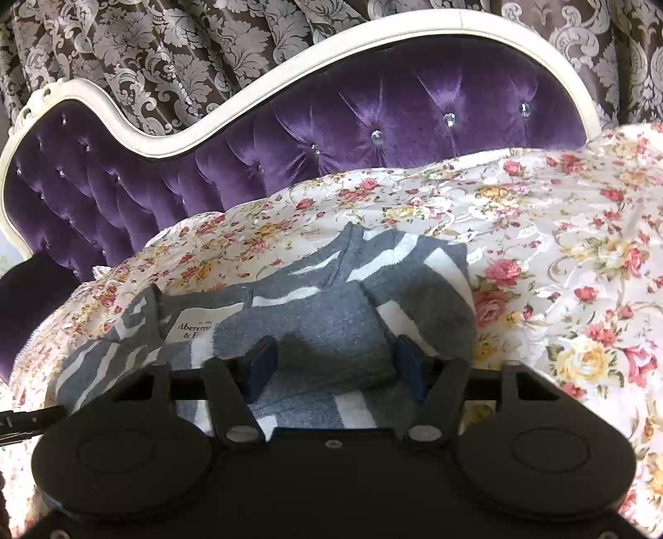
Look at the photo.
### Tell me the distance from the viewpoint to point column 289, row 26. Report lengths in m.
~0.342 metres

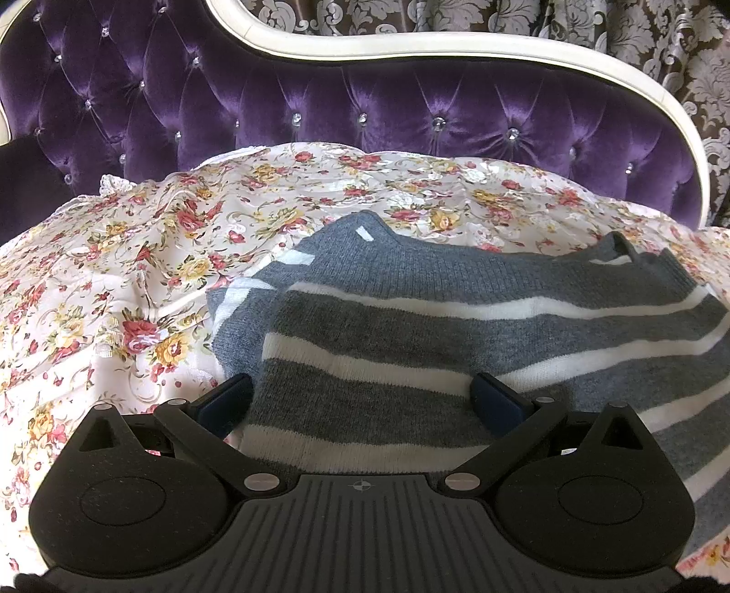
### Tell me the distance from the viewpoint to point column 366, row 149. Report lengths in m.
~0.415 metres

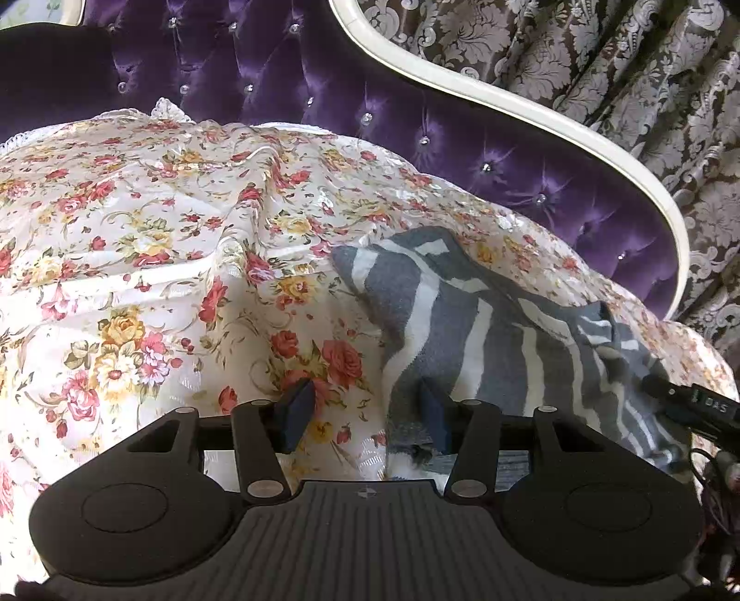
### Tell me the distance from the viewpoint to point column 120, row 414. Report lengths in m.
~0.120 metres

